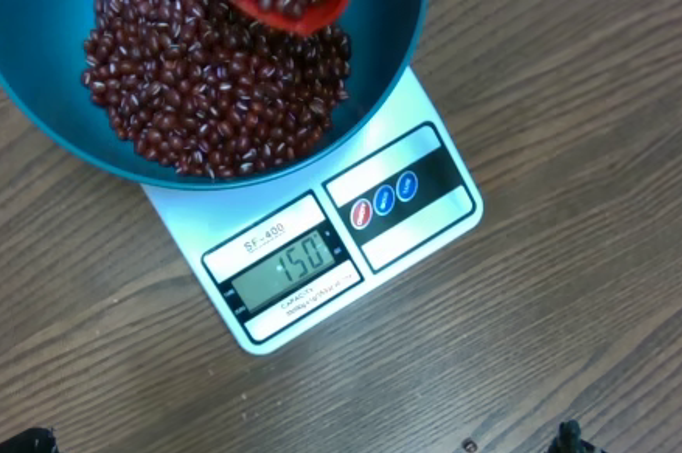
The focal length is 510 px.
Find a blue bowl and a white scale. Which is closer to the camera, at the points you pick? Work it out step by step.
Blue bowl: at (30, 31), depth ~ 20.5 cm
White scale: at (295, 241), depth ~ 26.3 cm
Compare the depths: 20.5 < 26.3
Closer: blue bowl
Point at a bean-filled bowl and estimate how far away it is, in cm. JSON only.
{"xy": [194, 100], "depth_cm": 21.7}
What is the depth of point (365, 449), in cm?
28.4
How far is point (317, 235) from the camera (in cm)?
26.5
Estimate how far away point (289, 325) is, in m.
0.267
